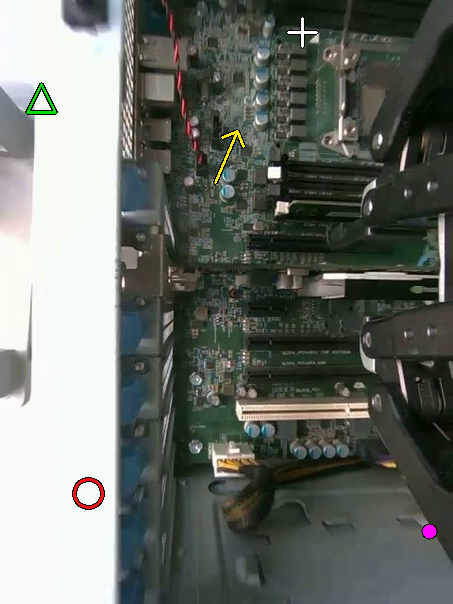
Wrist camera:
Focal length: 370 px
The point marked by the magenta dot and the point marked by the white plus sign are 11.5 inches apart.
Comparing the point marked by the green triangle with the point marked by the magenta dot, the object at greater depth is the point marked by the magenta dot.
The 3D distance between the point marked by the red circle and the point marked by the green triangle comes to 3.2 inches.
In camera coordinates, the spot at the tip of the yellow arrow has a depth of 9.1 inches.
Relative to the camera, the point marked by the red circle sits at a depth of 3.0 inches.
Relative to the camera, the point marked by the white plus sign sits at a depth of 9.3 inches.
